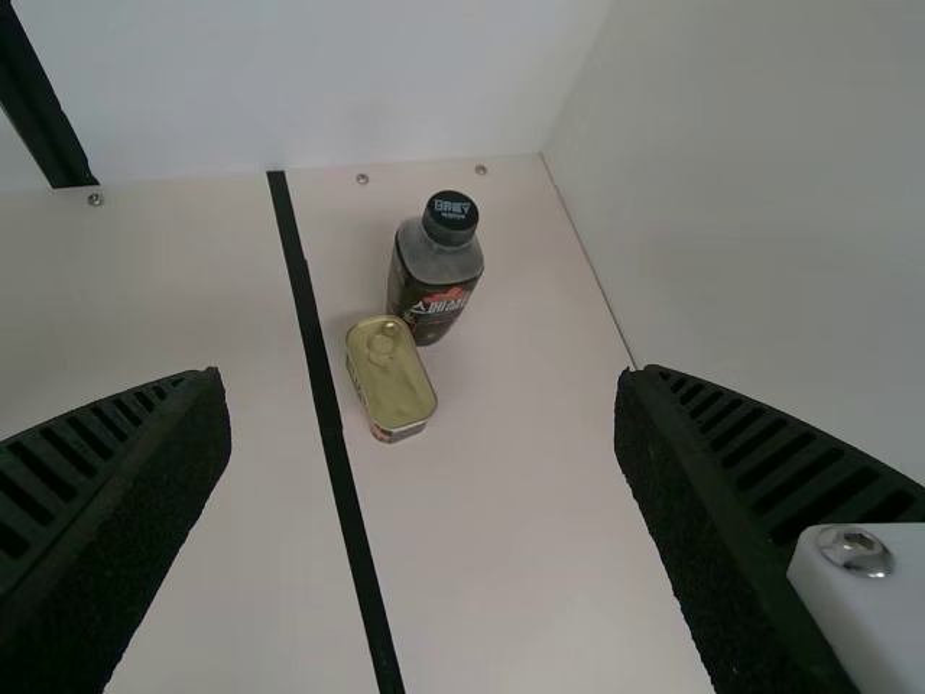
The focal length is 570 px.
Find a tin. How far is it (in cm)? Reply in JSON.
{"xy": [390, 379], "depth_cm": 47.5}
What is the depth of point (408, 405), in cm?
46.7
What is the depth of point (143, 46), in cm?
44.2
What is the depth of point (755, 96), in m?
0.40
